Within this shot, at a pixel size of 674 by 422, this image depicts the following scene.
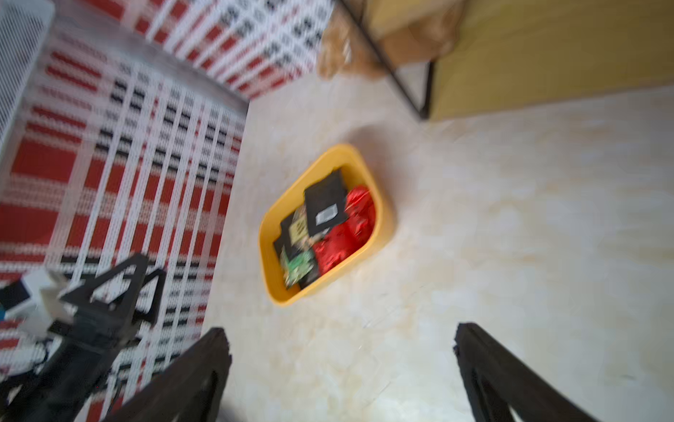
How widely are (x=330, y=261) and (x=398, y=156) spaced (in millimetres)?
181

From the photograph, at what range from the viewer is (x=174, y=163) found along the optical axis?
645 millimetres

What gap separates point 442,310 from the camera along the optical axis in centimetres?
29.2

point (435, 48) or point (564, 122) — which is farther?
point (435, 48)

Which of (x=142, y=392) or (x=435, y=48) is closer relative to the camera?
(x=142, y=392)

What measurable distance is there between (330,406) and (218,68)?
2.373 ft

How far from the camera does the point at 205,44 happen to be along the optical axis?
0.548 meters

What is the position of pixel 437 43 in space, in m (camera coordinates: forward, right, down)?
(0.310, 0.131, -0.202)

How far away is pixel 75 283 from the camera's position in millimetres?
509

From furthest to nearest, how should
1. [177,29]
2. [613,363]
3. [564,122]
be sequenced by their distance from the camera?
[177,29]
[564,122]
[613,363]

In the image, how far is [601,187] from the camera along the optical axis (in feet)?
0.746

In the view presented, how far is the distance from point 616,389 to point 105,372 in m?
0.525

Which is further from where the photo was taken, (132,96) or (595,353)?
(132,96)

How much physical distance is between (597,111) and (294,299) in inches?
15.97

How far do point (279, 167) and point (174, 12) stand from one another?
1.120ft

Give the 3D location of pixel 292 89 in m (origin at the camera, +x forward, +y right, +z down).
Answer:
(0.605, -0.111, -0.283)

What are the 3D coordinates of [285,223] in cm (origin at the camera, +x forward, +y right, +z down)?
(45.5, -9.6, 2.2)

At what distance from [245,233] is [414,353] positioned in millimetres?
452

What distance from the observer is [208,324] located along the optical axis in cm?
61.8

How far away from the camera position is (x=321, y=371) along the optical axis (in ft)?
1.252

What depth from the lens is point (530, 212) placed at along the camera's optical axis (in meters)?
0.257

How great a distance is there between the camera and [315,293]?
1.379 feet

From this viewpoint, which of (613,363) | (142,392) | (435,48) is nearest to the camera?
(142,392)
